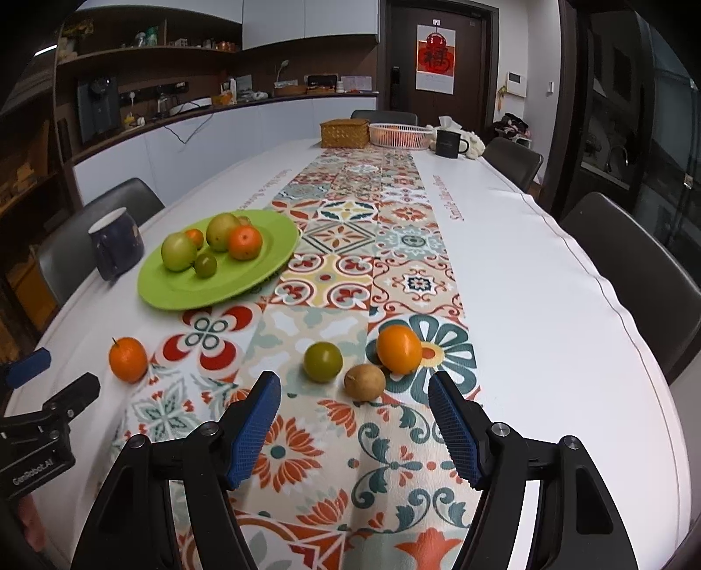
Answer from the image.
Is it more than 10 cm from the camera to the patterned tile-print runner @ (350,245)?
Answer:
Yes.
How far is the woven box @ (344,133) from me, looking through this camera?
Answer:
81.5 cm.
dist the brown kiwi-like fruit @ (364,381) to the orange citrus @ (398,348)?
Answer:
3.5 cm.
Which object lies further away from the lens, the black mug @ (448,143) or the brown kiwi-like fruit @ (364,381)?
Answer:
The black mug.
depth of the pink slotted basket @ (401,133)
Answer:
80.8 cm.
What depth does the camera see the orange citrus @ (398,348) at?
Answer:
18.4 cm.
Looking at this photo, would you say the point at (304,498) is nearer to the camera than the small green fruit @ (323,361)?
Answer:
Yes.
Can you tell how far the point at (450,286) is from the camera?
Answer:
27.6 cm.
